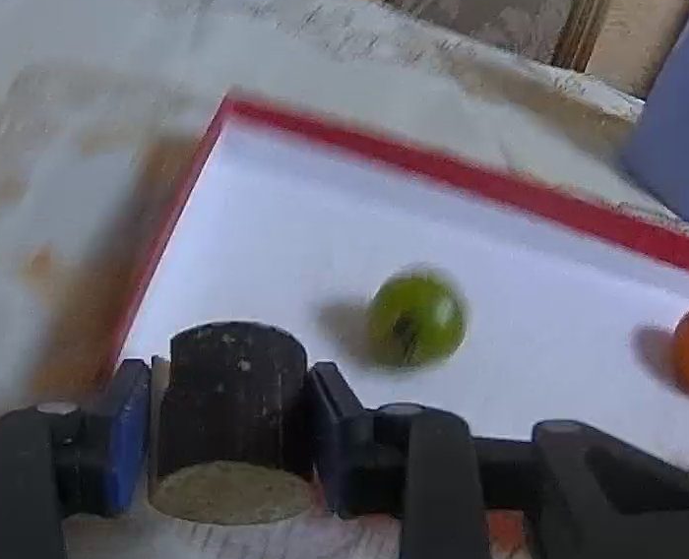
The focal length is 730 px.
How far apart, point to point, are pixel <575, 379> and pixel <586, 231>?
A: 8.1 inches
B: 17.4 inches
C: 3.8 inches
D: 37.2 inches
C: 3.8 inches
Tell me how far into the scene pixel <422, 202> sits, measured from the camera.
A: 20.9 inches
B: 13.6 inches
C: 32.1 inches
B: 13.6 inches
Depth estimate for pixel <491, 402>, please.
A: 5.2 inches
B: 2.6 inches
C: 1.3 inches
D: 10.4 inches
D: 10.4 inches
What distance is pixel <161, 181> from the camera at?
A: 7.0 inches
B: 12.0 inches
B: 12.0 inches
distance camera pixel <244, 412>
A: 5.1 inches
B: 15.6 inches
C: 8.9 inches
A: 5.1 inches
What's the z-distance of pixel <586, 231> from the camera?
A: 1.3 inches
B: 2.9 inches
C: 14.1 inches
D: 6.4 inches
C: 14.1 inches
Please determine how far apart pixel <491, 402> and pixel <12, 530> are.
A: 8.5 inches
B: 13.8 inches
A: 8.5 inches
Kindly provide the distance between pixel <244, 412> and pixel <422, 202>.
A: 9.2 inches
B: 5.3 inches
A: 9.2 inches
